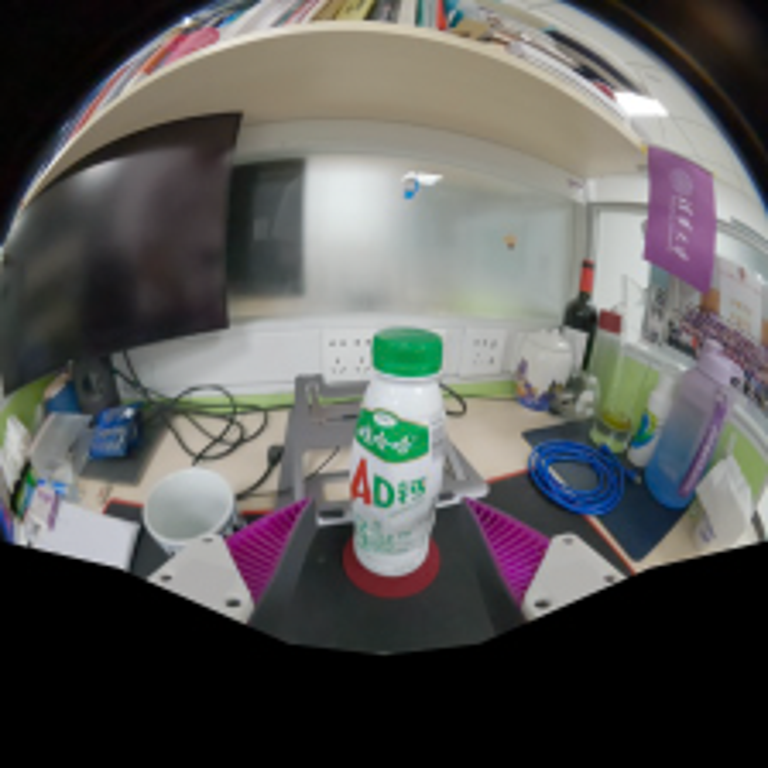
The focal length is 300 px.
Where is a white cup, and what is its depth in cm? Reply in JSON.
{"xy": [186, 505], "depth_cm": 19.1}
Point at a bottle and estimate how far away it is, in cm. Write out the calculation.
Pixel: (399, 450)
Endpoints: (354, 452), (444, 452)
Apparent size = 444 - 354 = 90 px
True size ≈ 5.0 cm
Distance = focal length * true size / apparent size = 300 * 5.0 / 90 = 16.7 cm
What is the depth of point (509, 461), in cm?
38.0
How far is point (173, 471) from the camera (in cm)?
31.8
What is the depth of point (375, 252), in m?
0.444
